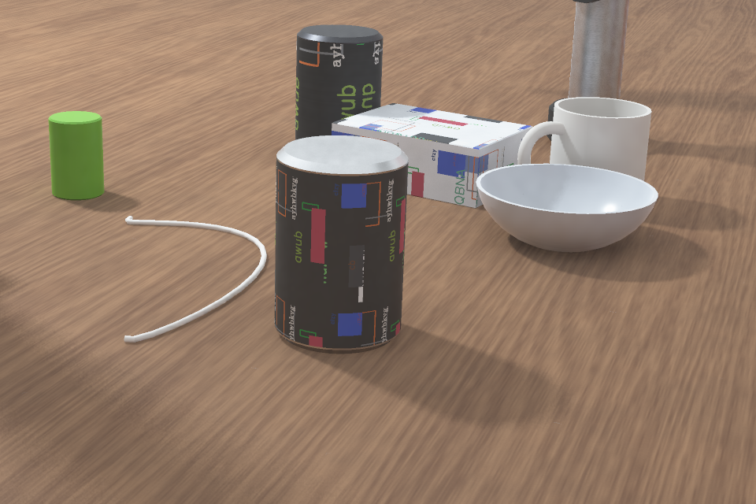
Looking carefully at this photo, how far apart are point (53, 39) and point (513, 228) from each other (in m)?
0.930

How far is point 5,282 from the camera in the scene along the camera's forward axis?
0.819 m

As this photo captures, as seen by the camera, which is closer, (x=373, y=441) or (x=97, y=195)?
(x=373, y=441)

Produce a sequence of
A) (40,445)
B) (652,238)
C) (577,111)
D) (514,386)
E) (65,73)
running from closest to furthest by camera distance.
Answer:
(40,445) → (514,386) → (652,238) → (577,111) → (65,73)

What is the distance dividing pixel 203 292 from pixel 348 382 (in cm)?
15.8

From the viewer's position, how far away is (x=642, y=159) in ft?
3.305

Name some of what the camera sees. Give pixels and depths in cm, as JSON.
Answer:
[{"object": "cylinder", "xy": [76, 155], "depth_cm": 97.8}]

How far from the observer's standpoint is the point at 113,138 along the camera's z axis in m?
1.176

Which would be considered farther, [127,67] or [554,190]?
[127,67]

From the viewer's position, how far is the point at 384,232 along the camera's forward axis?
71.3 centimetres

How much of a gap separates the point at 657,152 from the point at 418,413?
0.612 m

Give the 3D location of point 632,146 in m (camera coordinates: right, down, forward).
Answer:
(0.195, -0.081, 0.993)

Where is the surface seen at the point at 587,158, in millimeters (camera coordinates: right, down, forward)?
(161, -71, 993)

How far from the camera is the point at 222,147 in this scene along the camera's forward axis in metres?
1.158

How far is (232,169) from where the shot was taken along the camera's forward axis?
108.9cm

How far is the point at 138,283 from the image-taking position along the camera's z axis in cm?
82.6

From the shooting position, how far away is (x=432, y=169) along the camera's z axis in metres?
1.018

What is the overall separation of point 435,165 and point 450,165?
13 mm
